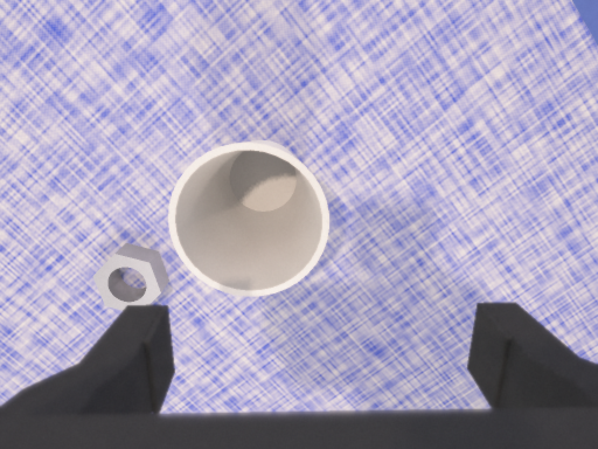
[request] For this image, determine the depth of the cup seen at (249,219). (in m)
[reply] 0.270 m.
[request] How far apart, point to point, are the cup seen at (249,219) and the spot at (179,89)? (in m)
[reply] 0.090 m.
[request] Measure the nut seen at (122,290) to the spot at (161,112), straight line. (in m)
[reply] 0.121 m.
[request] Find the distance between the nut seen at (122,290) and the camera. (in m)
[reply] 0.295 m.
[request] depth of the spot at (451,256)
(in m)
[reply] 0.302 m.
[request] I'd like the distance from the camera to the spot at (91,82). (in m)
[reply] 0.264 m.
[request] Estimate depth: the spot at (549,170). (in m)
[reply] 0.284 m.
[request] Estimate the true distance between the spot at (44,215) and the spot at (549,170). (in m)
[reply] 0.333 m.
